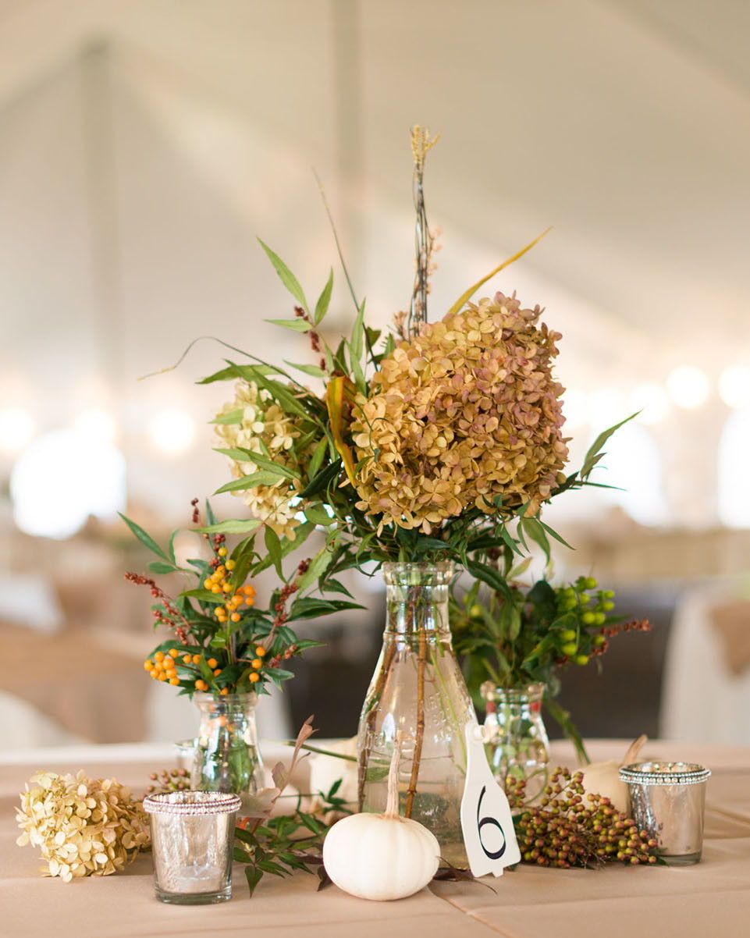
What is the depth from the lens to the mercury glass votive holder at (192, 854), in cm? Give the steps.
Edges: (191, 791), (191, 905)
Physical size across the line of sight ~ 7.8 cm
Size in the image = 905 - 791 = 114 px
Focal length ~ 1170 px
Depth = focal length * physical size / size in the image = 1170 * 7.8 / 114 = 80.1 cm
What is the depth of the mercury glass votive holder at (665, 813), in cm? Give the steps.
Edges: (667, 762), (667, 864)
Physical size across the line of sight ~ 7.9 cm
Size in the image = 864 - 762 = 102 px
Depth = focal length * physical size / size in the image = 1170 * 7.9 / 102 = 90.6 cm
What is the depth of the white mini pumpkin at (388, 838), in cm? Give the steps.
Edges: (399, 734), (399, 899)
Physical size across the line of sight ~ 11.5 cm
Size in the image = 899 - 734 = 165 px
Depth = focal length * physical size / size in the image = 1170 * 11.5 / 165 = 81.5 cm
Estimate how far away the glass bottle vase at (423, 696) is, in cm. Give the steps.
Edges: (452, 566), (440, 863)
Physical size across the line of sight ~ 24.1 cm
Size in the image = sqrt((452 - 440)**2 + (863 - 566)**2) = 297 px
Depth = focal length * physical size / size in the image = 1170 * 24.1 / 297 = 94.9 cm
